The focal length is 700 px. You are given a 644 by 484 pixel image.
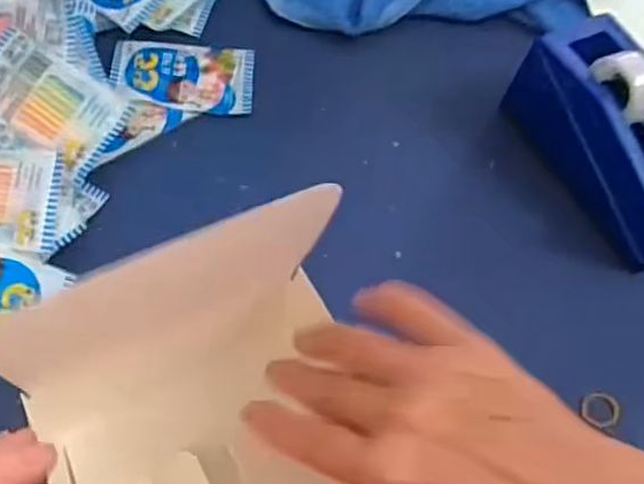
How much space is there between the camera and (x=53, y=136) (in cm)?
43.7

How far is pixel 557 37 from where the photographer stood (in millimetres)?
475

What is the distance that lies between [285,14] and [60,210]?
234 millimetres

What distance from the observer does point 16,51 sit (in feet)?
1.451

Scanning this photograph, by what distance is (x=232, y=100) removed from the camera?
0.501 meters

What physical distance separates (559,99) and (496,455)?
0.292 meters

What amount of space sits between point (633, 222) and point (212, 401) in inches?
10.97

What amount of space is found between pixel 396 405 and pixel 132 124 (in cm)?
29.2

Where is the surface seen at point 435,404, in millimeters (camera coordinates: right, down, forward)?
(42, 62, 274)

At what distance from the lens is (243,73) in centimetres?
51.5

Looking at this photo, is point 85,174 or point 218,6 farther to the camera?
point 218,6

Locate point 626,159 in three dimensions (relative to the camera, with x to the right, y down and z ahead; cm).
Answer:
(17.9, -4.9, 45.2)

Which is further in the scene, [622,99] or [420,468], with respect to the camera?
[622,99]

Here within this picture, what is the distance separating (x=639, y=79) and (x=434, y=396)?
0.903ft

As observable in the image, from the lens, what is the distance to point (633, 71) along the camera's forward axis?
1.491ft

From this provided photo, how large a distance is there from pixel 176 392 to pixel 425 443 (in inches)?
6.38

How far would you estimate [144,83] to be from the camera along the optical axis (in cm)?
49.2

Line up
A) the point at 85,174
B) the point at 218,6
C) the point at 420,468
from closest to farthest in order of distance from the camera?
the point at 420,468, the point at 85,174, the point at 218,6

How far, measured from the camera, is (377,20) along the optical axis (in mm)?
538

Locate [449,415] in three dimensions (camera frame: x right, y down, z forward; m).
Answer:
(0.046, 0.065, 0.270)

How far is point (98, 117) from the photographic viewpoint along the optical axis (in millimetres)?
443

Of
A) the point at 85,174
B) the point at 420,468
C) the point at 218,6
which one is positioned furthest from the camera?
the point at 218,6
